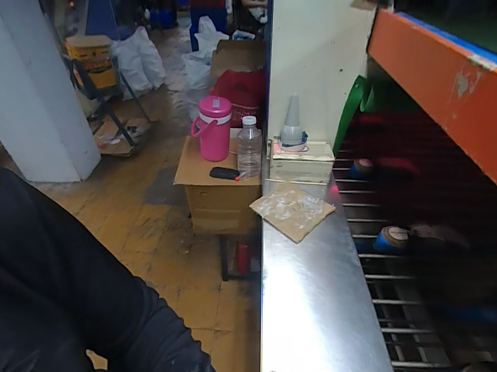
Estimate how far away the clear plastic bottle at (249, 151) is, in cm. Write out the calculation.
Edges: (250, 115), (248, 177)
Physical size ≈ 22.5 cm
Size in pixels = √((250 − 248)² + (177 − 115)²) = 62 px
Focal length ≈ 280 px
Distance = focal length × physical size / size in pixels = 280 × 22.5 / 62 = 101.6 cm
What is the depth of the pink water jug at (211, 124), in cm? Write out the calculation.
Edges: (213, 95), (208, 161)
Physical size ≈ 25.3 cm
Size in pixels = √((213 − 208)² + (161 − 95)²) = 66 px
Distance = focal length × physical size / size in pixels = 280 × 25.3 / 66 = 107.3 cm
